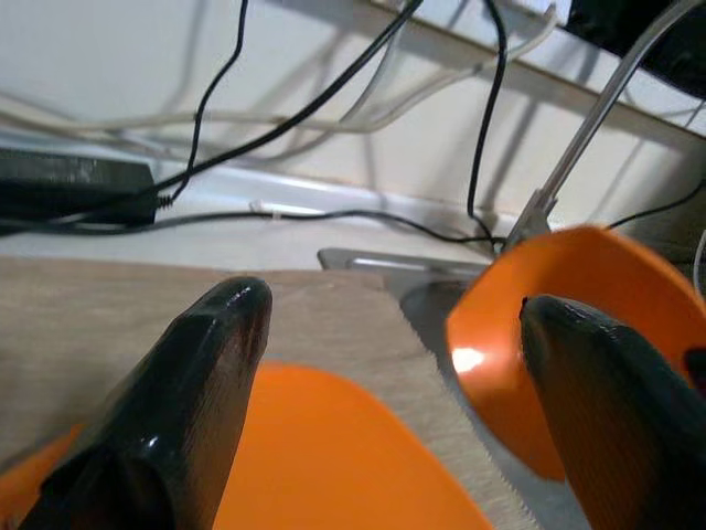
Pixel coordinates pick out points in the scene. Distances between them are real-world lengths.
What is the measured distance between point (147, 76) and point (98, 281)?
17.1 centimetres

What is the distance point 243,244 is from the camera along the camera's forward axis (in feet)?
1.24

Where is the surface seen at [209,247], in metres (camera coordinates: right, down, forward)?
(-0.119, -0.016, 0.356)

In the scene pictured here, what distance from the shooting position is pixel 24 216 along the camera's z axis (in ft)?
0.99

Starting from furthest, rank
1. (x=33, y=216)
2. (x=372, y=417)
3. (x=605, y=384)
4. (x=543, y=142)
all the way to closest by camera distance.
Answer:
(x=543, y=142), (x=33, y=216), (x=372, y=417), (x=605, y=384)

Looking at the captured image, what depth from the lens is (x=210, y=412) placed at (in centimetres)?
6.6

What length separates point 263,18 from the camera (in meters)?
0.35

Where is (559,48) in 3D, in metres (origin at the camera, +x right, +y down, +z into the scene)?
(0.198, -0.215, 0.431)

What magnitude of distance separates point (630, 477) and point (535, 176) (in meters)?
0.55

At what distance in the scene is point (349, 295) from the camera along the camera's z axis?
1.144 feet

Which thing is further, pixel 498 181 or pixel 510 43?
pixel 498 181

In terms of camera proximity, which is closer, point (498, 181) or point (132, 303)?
point (132, 303)

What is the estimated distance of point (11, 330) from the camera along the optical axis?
226 mm

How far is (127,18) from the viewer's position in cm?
31.9

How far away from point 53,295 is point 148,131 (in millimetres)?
160

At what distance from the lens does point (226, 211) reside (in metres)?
0.40

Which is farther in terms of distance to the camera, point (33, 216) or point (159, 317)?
point (33, 216)

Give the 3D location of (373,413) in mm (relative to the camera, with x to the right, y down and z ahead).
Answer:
(9, 80, 244)

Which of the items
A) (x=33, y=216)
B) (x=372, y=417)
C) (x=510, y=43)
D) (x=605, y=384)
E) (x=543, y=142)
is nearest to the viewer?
(x=605, y=384)

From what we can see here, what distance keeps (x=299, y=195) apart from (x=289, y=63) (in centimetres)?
12.4

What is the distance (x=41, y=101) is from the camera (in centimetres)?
32.7

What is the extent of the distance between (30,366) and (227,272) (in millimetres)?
137

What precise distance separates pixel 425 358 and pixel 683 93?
482 mm
